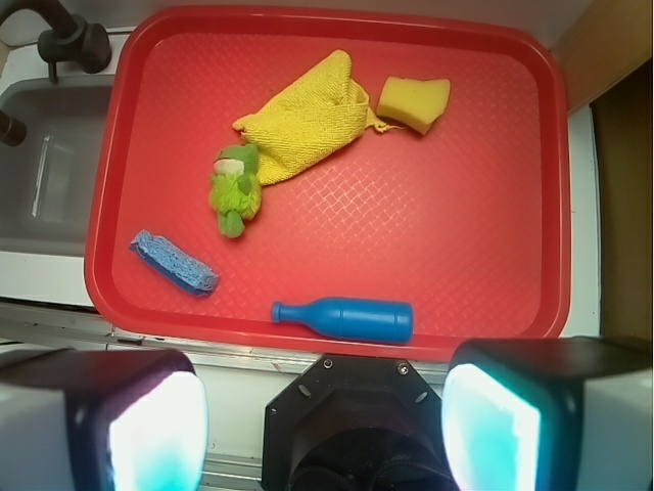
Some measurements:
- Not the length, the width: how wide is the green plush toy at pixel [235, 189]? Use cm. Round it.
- That'd be about 4 cm.
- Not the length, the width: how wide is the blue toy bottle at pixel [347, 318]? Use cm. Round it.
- That'd be about 3 cm.
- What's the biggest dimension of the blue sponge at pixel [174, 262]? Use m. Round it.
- Approximately 0.08 m.
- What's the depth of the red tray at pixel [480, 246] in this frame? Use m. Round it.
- I'd say 0.29 m.
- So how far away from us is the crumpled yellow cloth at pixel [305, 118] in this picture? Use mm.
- The crumpled yellow cloth at pixel [305, 118] sits about 287 mm away.
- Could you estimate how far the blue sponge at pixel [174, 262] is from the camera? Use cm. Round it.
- 28 cm from the camera.
